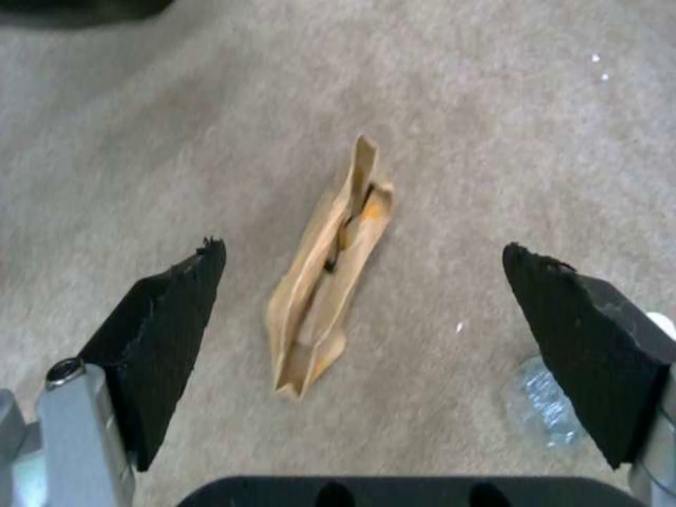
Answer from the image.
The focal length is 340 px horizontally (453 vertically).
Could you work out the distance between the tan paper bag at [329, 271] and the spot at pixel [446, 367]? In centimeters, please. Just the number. 13.5
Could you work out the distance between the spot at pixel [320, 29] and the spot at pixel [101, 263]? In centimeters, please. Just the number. 34.1
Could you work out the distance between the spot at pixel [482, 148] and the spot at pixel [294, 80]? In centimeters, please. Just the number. 24.5
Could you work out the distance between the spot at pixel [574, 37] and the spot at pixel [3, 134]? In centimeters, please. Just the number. 74.9
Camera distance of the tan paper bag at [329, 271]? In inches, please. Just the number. 12.3
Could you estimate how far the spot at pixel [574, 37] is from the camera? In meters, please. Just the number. 0.530
